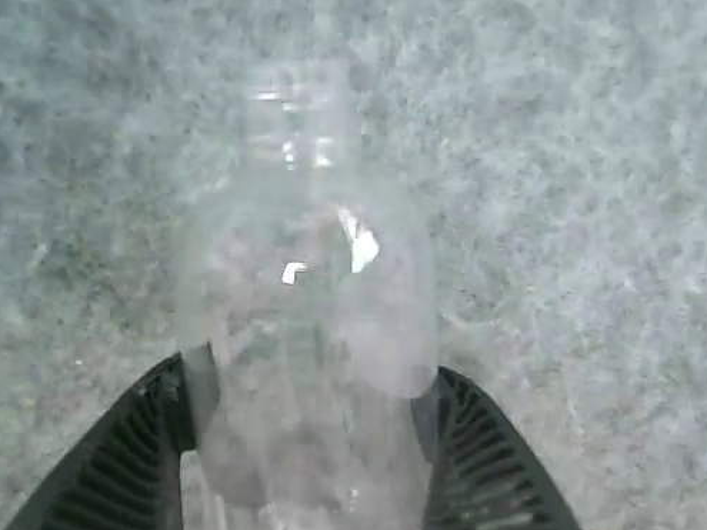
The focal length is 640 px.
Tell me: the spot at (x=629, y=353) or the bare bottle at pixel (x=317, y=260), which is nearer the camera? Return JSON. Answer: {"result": "bare bottle at pixel (x=317, y=260)"}
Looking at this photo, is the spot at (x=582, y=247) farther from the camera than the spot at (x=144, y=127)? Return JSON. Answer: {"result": true}
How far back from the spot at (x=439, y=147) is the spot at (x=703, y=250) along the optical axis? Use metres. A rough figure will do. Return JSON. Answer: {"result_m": 0.03}
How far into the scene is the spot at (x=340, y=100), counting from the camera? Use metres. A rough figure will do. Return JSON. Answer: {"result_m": 0.15}
